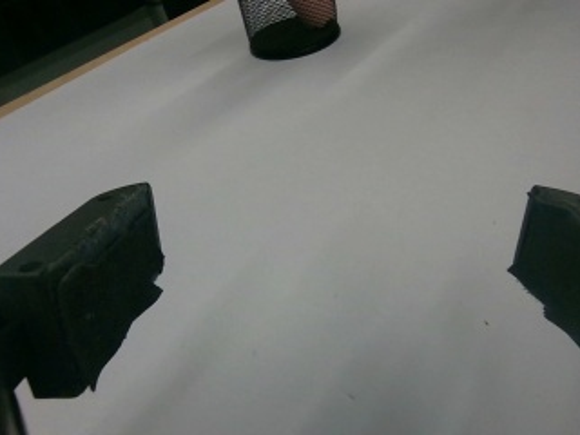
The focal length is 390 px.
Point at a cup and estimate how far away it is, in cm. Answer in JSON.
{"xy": [289, 26], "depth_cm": 34.3}
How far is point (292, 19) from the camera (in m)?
0.345
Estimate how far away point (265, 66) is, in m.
0.333
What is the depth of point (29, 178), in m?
0.269
